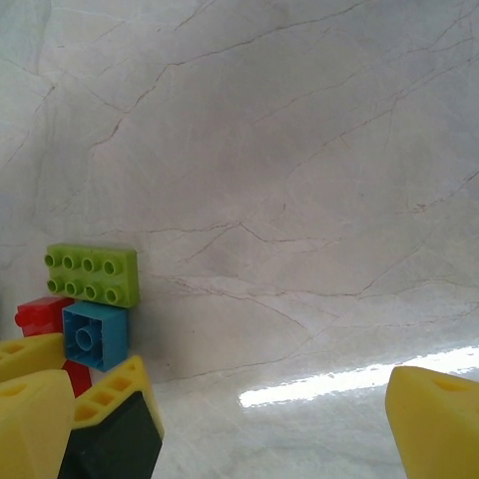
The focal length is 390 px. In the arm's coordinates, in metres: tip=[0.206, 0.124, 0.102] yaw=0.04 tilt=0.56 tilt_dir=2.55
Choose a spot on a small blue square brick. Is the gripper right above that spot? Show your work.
Small blue square brick: pixel (97, 328)
Spot straight below the gripper: (323, 291)
Error right in the image ≈ -0.123 m
Error up in the image ≈ -0.031 m
Image right, in the arm's axes = (cos(yaw), sin(yaw)) = (cos(0.04), sin(0.04)) = (0.999, 0.040)
Image up, in the arm's axes = (-sin(yaw), cos(yaw)) = (-0.040, 0.999)
Move = error right * image right + error up * image up = -0.123 * (0.999, 0.040) + (-0.031) * (-0.040, 0.999) = (-0.122, -0.036) m
New position = tip + move = (0.206, 0.124) + (-0.122, -0.036) = (0.084, 0.088) m
Length of the move = sqrt((-0.122)^2 + (-0.036)^2) = 0.127 m
Lined up (within 0.02 m)? 0.127 >= 0.02, so no
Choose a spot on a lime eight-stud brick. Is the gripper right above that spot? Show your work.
Lime eight-stud brick: pixel (99, 274)
Spot straight below the gripper: (323, 291)
Error right in the image ≈ -0.125 m
Error up in the image ≈ -0.002 m
Image right, in the arm's axes = (cos(yaw), sin(yaw)) = (cos(0.04), sin(0.04)) = (0.999, 0.040)
Image up, in the arm's axes = (-sin(yaw), cos(yaw)) = (-0.040, 0.999)
Move = error right * image right + error up * image up = -0.125 * (0.999, 0.040) + (-0.002) * (-0.040, 0.999) = (-0.125, -0.007) m
New position = tip + move = (0.206, 0.124) + (-0.125, -0.007) = (0.081, 0.117) m
Length of the move = sqrt((-0.125)^2 + (-0.007)^2) = 0.125 m
Lined up (within 0.02 m)? 0.125 >= 0.02, so no
